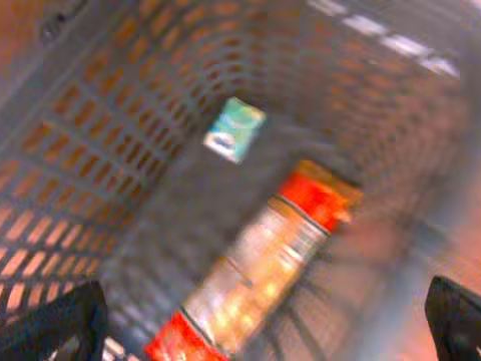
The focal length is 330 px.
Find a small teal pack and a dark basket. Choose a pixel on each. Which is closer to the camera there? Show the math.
Small teal pack: pixel (235, 130), depth ≈ 42.4 cm
Dark basket: pixel (67, 181), depth ≈ 29.4 cm
Compare the depths: 29.4 < 42.4
Closer to the camera: dark basket
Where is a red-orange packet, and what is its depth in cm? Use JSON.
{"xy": [268, 262], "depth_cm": 37.1}
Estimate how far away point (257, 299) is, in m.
0.36
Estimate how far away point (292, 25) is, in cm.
29.3
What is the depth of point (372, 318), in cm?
17.5
